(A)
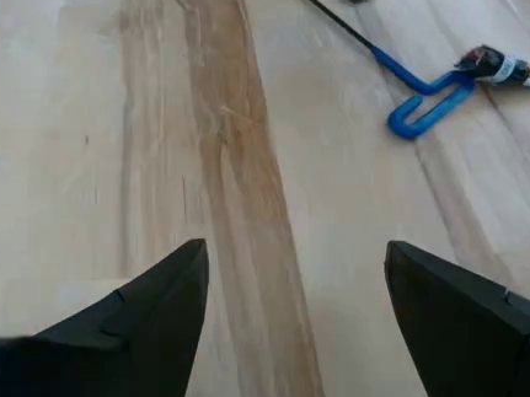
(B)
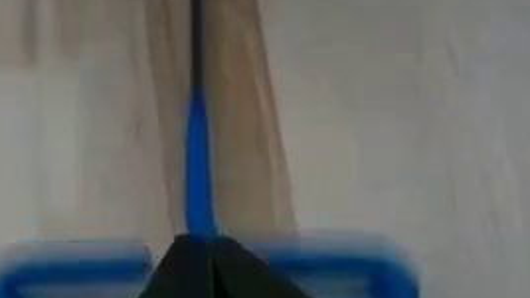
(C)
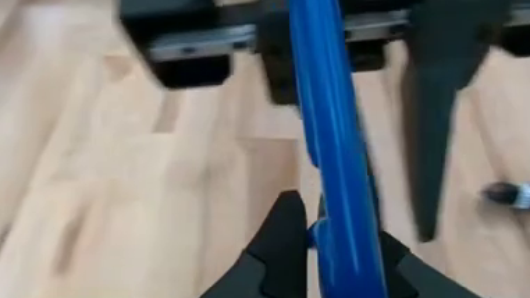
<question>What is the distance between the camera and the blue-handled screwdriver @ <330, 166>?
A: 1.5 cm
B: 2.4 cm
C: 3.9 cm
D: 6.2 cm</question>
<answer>D</answer>
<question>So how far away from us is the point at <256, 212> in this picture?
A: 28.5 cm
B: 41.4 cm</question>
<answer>A</answer>
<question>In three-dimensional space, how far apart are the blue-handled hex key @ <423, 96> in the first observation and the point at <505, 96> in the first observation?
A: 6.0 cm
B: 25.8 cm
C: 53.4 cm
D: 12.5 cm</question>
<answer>A</answer>
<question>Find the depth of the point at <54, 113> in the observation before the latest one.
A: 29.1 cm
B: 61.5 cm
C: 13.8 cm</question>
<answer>C</answer>
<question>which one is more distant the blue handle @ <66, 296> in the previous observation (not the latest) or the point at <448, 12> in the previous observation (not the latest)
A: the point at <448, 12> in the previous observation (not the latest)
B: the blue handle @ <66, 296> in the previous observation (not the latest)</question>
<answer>A</answer>
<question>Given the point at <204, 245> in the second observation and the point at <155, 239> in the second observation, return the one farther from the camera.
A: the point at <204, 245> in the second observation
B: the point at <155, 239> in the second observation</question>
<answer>B</answer>
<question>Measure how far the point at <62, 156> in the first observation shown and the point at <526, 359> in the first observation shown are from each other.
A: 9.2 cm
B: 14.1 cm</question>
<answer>B</answer>
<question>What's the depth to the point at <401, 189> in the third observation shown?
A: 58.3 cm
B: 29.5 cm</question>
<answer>B</answer>
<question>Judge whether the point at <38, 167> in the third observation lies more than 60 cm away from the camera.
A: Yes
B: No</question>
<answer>B</answer>
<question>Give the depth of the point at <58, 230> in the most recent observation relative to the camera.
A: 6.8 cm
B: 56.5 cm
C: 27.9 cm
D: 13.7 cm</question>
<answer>C</answer>
